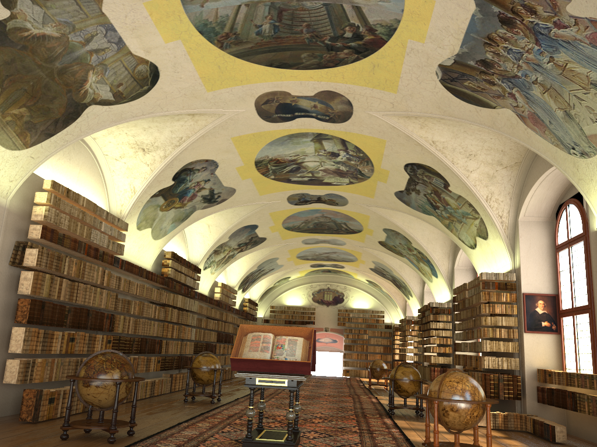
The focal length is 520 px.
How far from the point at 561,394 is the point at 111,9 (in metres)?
11.7

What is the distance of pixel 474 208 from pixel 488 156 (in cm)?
191

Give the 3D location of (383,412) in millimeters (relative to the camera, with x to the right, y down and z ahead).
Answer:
(2375, 5023, 14470)

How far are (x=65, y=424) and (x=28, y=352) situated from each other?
2.49m

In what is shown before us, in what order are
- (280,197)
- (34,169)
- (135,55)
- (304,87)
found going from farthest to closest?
(280,197) > (304,87) > (34,169) > (135,55)

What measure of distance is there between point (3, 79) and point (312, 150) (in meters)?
8.77

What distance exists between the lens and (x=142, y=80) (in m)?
10.5

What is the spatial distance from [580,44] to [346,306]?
3262cm

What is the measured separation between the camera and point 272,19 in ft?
31.1

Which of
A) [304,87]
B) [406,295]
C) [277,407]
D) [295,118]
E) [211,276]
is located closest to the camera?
[304,87]

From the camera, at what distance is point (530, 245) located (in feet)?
44.0

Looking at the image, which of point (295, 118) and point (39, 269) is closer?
point (39, 269)

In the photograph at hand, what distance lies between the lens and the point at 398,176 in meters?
15.9

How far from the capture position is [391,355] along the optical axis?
3700cm

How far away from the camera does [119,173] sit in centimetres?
1426

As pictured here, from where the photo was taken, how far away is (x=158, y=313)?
56.0 ft

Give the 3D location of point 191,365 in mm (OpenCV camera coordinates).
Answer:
(-3115, 3849, 15050)

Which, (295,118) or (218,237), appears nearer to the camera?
(295,118)

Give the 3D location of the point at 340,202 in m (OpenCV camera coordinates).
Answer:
(1.68, -1.25, 20.50)

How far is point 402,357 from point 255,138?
778 inches

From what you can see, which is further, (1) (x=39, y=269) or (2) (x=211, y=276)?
(2) (x=211, y=276)

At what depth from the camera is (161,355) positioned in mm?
19427

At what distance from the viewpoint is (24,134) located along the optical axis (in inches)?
383
